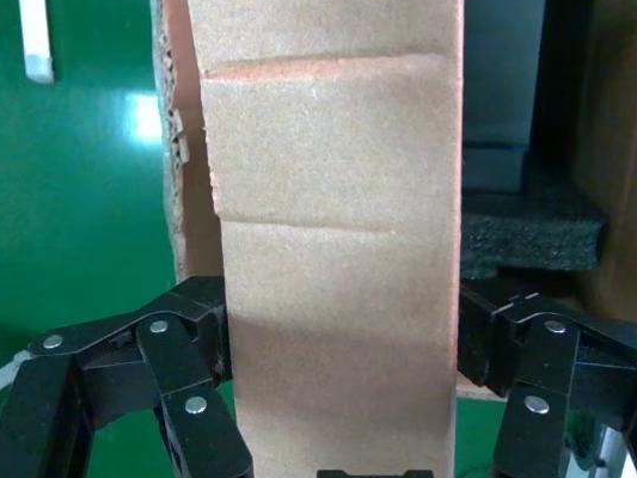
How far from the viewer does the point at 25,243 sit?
4.906ft

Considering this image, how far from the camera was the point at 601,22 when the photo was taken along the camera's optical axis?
0.492m

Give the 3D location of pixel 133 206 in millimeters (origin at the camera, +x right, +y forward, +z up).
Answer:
(-492, 1366, 87)

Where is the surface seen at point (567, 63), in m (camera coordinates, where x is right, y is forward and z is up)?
(0.268, 0.565, 0.189)

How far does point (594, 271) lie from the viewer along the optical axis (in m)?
0.440

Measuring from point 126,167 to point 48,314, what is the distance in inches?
23.45

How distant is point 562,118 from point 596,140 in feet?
0.375

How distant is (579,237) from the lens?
41.7 cm

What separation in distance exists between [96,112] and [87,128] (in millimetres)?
51

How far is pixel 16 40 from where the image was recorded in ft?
4.178

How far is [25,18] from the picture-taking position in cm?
124.0

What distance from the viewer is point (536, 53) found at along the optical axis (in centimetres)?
47.5

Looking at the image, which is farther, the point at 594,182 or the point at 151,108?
the point at 151,108

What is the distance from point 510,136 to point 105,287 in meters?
1.301

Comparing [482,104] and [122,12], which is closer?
[482,104]

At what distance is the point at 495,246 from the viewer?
42.7 centimetres
